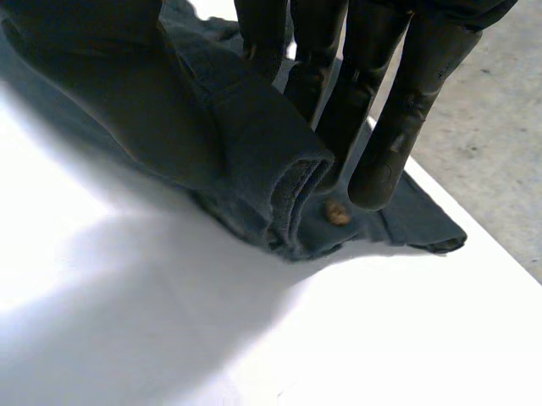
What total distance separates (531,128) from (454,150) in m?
0.104

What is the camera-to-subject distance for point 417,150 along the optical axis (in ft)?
1.930

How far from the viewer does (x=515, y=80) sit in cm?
49.0

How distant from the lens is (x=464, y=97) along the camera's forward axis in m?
0.533

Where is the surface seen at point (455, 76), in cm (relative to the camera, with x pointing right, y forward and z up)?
(30.3, 53.5, 20.0)

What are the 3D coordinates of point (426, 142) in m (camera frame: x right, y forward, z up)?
(0.275, 0.578, 0.101)

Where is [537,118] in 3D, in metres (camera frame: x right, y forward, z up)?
(0.393, 0.483, 0.119)

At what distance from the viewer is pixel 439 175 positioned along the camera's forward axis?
1.880 feet

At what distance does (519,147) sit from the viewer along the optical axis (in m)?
0.501

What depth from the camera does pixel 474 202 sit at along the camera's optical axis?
54.9cm

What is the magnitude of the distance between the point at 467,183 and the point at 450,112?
0.402 ft

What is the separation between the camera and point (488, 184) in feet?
1.750

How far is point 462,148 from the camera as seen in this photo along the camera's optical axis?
0.546m

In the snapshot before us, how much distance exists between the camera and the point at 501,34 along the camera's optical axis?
49.0 centimetres

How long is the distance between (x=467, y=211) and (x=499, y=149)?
11.0 cm
